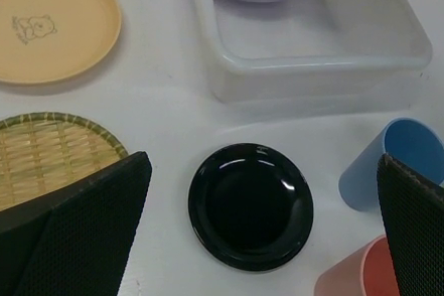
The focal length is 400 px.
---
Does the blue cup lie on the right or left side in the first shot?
right

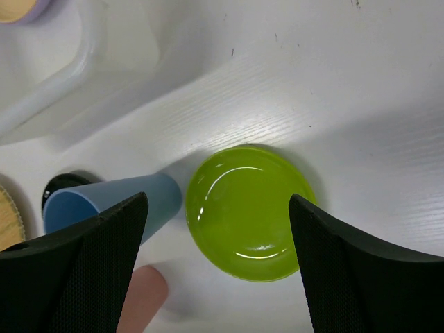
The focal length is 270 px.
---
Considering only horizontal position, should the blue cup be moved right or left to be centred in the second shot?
right

